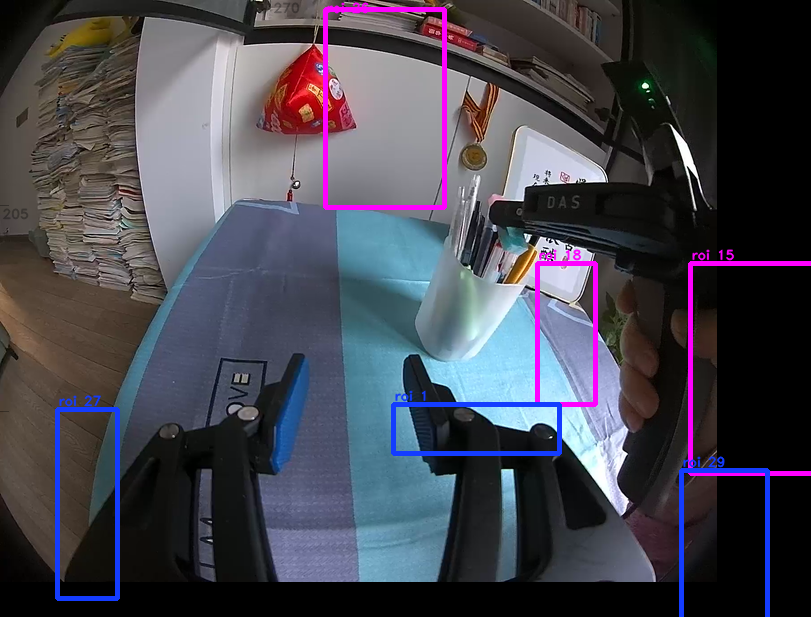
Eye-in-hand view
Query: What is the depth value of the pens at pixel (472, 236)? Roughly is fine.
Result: around 22 centimetres
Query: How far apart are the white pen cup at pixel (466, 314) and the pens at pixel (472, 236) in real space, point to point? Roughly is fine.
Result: around 7 centimetres
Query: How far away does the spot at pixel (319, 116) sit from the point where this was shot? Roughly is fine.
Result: around 42 centimetres
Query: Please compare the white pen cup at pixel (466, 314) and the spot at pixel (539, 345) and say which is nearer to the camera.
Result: the white pen cup at pixel (466, 314)
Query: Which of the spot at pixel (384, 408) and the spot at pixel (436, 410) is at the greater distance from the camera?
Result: the spot at pixel (384, 408)
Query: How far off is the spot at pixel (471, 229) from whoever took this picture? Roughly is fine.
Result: around 22 centimetres
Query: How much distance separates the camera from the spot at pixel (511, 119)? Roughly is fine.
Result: around 49 centimetres
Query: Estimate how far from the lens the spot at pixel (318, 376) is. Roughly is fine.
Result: around 20 centimetres
